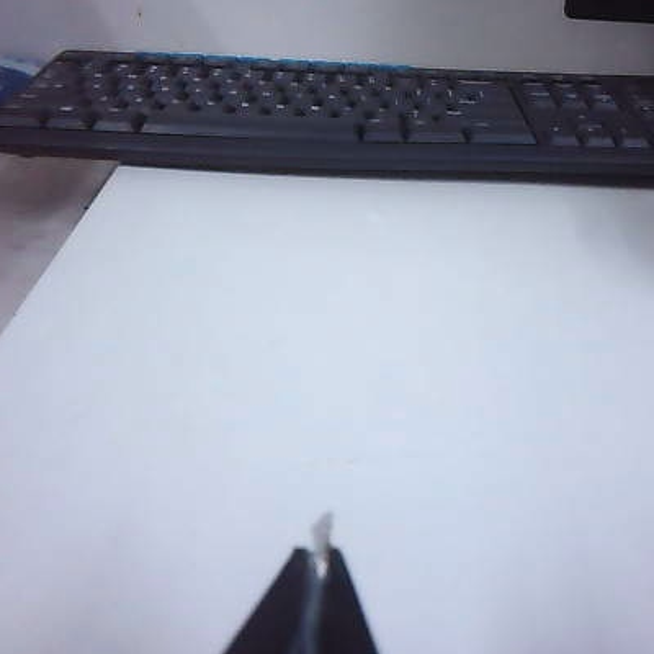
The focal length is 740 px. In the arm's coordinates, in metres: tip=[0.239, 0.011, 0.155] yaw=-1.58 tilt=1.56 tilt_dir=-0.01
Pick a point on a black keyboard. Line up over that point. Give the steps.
Black keyboard: at (380, 111)
Spot straight below the gripper: below the picture
Gap right in the picture ≈ 0.002 m
Gap up in the picture ≈ 0.343 m
Picture right, in the arm's axes = (cos(yaw), sin(yaw)) = (cos(-1.58), sin(-1.58)) = (-0.009, -1.000)
Picture up, in the arm's axes = (-sin(yaw), cos(yaw)) = (1.000, -0.009)
Move = gap right × picture right + gap up × picture up = 0.002 × (-0.009, -1.000) + 0.343 × (1.000, -0.009) = (0.343, -0.005) m
Target = tip + move = (0.239, 0.011) + (0.343, -0.005) = (0.582, 0.006) m
Distance to move = √(0.343² + (-0.005)²) = 0.343 m
Lined up before the move (within 0.02 m)? 0.343 ≥ 0.02, so no
